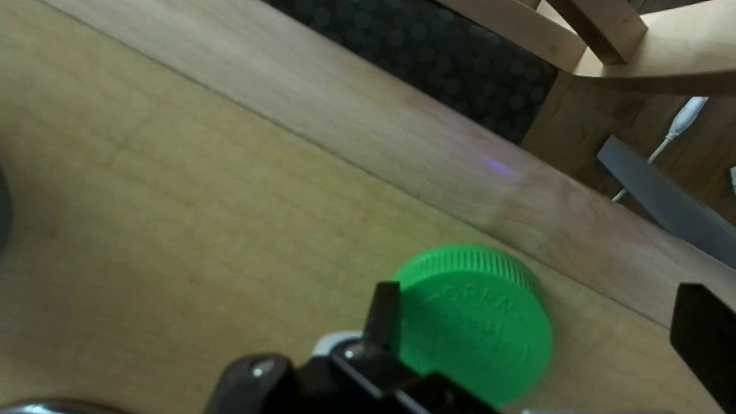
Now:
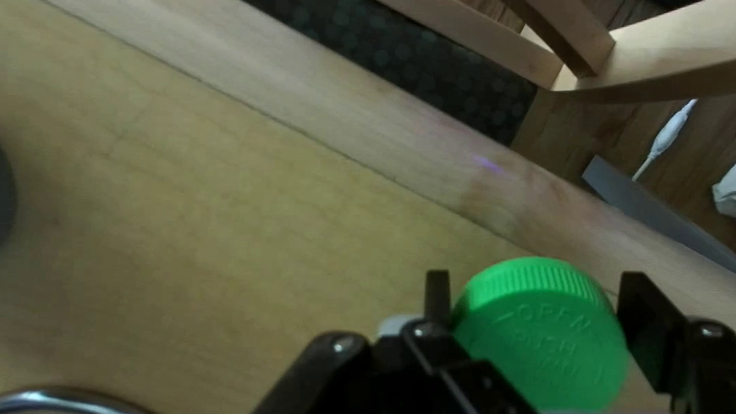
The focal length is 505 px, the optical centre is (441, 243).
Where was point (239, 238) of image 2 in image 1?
[250, 255]
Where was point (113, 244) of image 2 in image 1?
[117, 259]
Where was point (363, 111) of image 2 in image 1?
[386, 123]
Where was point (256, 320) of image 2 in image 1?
[268, 338]
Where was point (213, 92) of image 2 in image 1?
[222, 100]
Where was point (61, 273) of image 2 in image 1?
[62, 286]
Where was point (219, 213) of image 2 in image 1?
[229, 229]
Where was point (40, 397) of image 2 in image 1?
[43, 410]
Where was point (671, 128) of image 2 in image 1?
[691, 108]
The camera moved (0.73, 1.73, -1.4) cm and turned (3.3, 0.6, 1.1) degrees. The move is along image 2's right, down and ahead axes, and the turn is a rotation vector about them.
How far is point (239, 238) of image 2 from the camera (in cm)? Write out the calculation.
Match in image 1: (250, 255)
Lens distortion: small
Without the rotation = (250, 255) rotated by (-3.3, -0.6, -1.1) degrees = (244, 288)
Shift in y = 288 − 238 = 50 px
Pixels from centre = 288 − 243 = 45 px
Depth = (focal length × move down − pixels from centre × move ahead) ÷ shift = (505 × 1.73 − 45 × (-1.4)) ÷ 50 = (873.65 − (-63)) ÷ 50 = 936.65 ÷ 50 = 18.7 cm
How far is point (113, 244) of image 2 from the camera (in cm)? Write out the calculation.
Match in image 1: (117, 259)
Lens distortion: small
Without the rotation = (117, 259) rotated by (-3.3, -0.6, -1.1) degrees = (109, 295)
Shift in y = 295 − 244 = 51 px
Pixels from centre = 295 − 243 = 52 px
Depth = (focal length × move down − pixels from centre × move ahead) ÷ shift = (505 × 1.73 − 52 × (-1.4)) ÷ 51 = (873.65 − (-72.8)) ÷ 51 = 946.45 ÷ 51 = 18.6 cm
